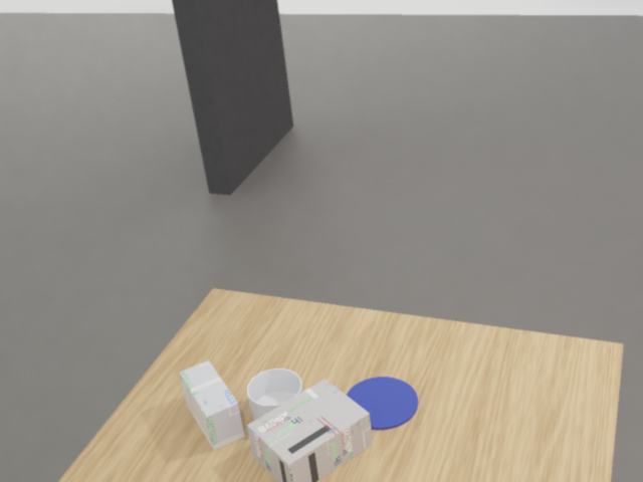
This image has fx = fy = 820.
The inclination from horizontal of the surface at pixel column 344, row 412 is 0°.
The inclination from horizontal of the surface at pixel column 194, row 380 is 0°.
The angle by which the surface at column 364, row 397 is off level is 0°.
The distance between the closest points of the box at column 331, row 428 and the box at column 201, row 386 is 3.2 centimetres.
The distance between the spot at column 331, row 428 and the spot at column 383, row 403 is 11.0 centimetres.
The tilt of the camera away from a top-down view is 59°.
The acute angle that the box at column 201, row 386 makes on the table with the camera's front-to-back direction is 25°.
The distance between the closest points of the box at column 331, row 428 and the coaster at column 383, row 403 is 0.7 centimetres.
